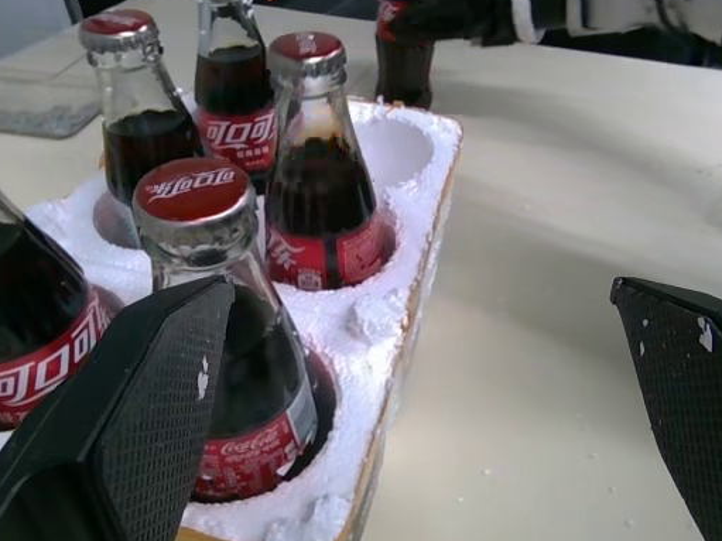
Q: So how far away from us is pixel (702,528) in this picture?
A: 7.6 cm
Q: Estimate the camera's range to pixel (428,103).
A: 53.2 cm
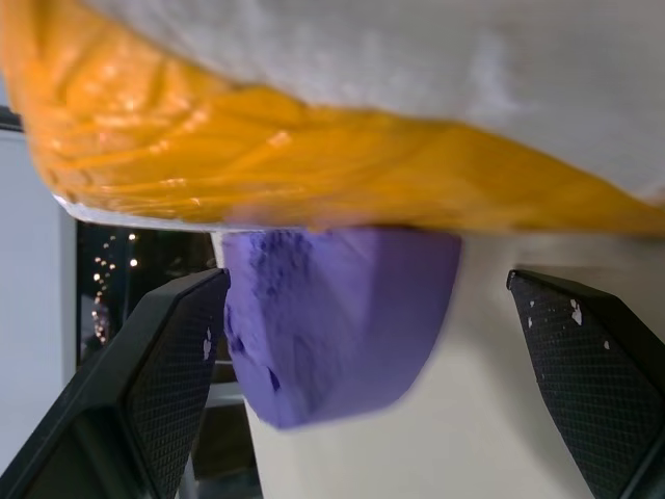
Q: So how far away from us is pixel (458,203) in this picture?
A: 7.3 cm
Q: Estimate the camera's range to pixel (558,347).
A: 8.0 cm
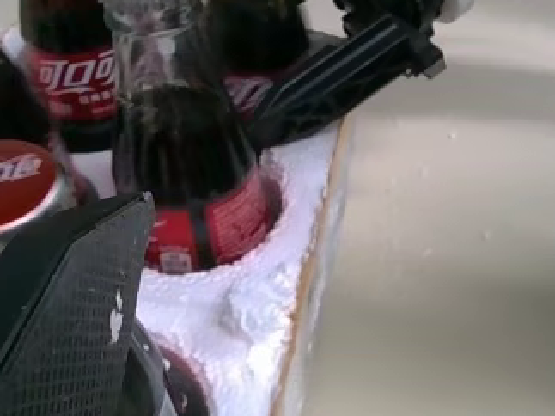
Q: So how far away from us is pixel (52,339) in this picture?
A: 7.0 cm
Q: Estimate the camera's range to pixel (234,85).
A: 27.6 cm
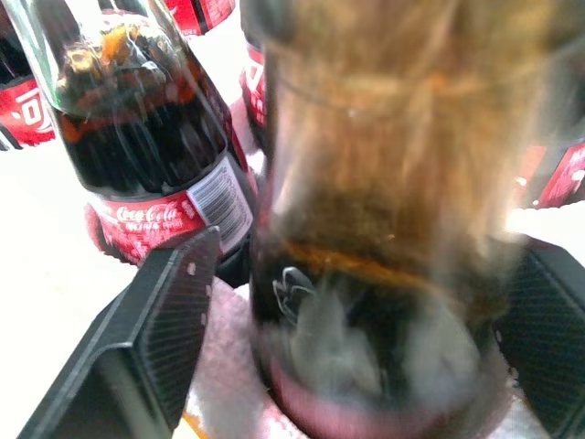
Q: So how far away from us is pixel (561,218) in this picture?
A: 10.4 cm
Q: Estimate the camera's range to pixel (177,281).
A: 6.9 cm
